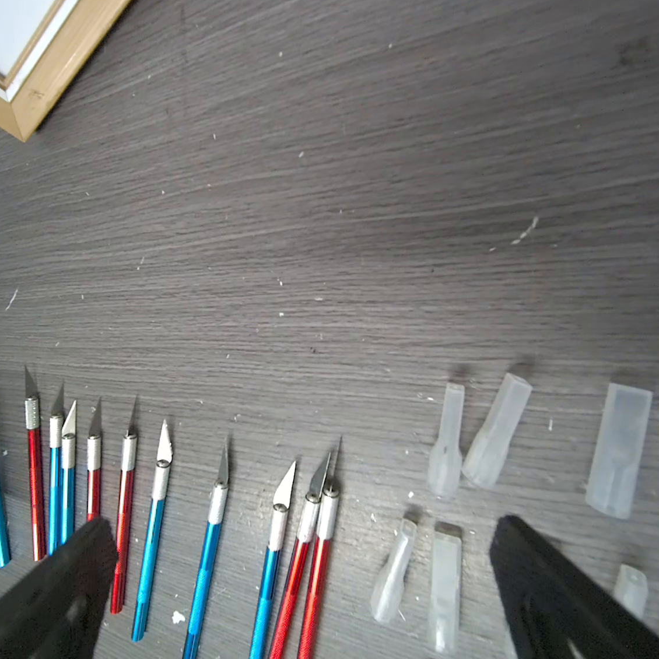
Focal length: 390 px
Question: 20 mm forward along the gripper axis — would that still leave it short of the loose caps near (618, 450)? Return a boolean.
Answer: True

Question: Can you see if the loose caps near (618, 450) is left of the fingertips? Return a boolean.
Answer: False

